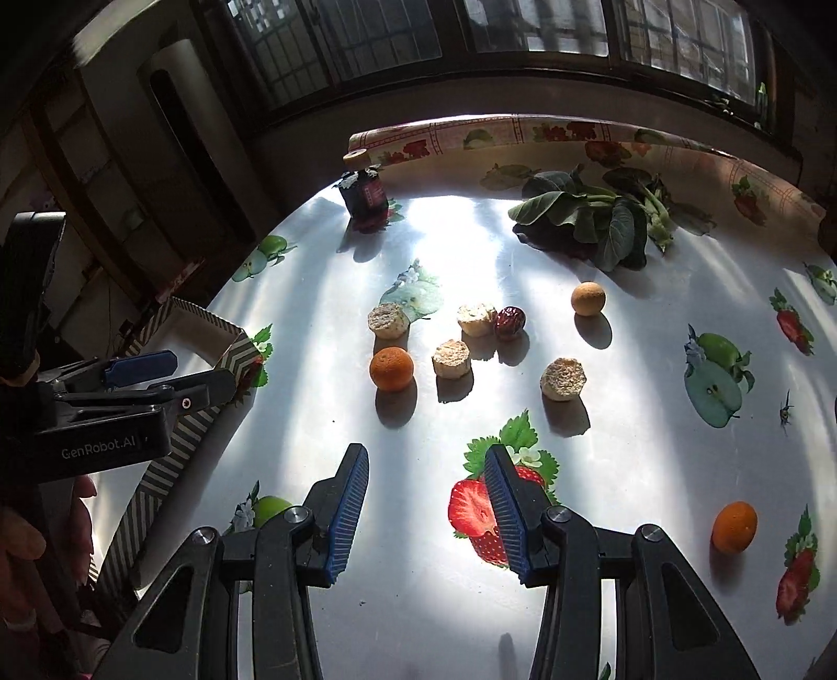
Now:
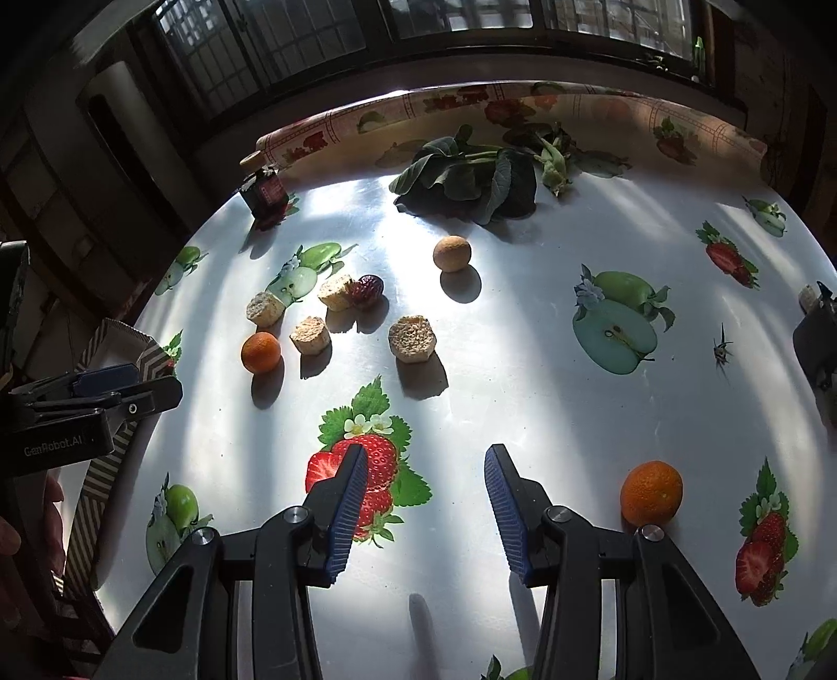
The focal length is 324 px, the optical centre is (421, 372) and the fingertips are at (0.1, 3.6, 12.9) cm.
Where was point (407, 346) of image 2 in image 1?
[563, 387]
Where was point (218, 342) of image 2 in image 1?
[325, 347]
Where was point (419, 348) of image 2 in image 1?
[573, 390]
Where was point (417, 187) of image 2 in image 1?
[542, 221]
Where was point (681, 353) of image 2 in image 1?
[758, 413]
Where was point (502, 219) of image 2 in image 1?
[620, 269]
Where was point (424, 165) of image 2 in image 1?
[553, 202]
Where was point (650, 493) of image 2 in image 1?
[738, 525]
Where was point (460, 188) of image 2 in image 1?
[583, 230]
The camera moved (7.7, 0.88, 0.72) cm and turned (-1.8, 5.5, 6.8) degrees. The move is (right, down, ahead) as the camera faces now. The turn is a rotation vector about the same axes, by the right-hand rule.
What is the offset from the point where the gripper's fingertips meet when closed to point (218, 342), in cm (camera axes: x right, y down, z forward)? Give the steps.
In image 1: (325, 347)
Lens distortion: too large to triangulate
Estimated depth: about 26.2 cm
Right of the camera: about -19.2 cm
Down from the camera: about -2.8 cm
From the fingertips = (right, down, depth) - fingertips = (-19.2, -2.8, 26.2) - (0.1, 3.6, 12.9) = (-19.3, -6.4, 13.3) cm
Between the fingers? no
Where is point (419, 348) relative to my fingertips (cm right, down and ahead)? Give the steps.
In image 1: (573, 390)
Lens distortion: too large to triangulate
Estimated depth: about 18.6 cm
Right of the camera = (x - centre x) * depth / focal length = (419 - 421) * 18.6 / 324 = -0.1 cm
Down from the camera = (y - centre y) * depth / focal length = (348 - 372) * 18.6 / 324 = -1.4 cm
From the fingertips = (right, down, depth) - fingertips = (-0.1, -1.4, 18.6) - (0.1, 3.6, 12.9) = (-0.2, -5.0, 5.7) cm
Between the fingers? no
